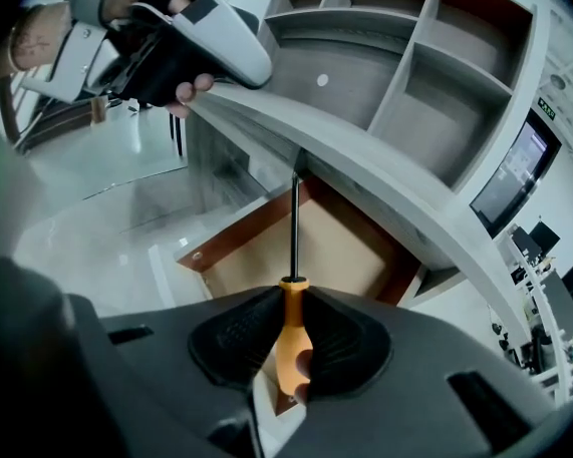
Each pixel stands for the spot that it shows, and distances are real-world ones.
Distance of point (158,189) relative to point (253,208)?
Roughly 0.85 m.
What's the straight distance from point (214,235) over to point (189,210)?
Best guess: 0.92 m.
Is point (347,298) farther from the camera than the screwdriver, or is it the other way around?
It would be the screwdriver.
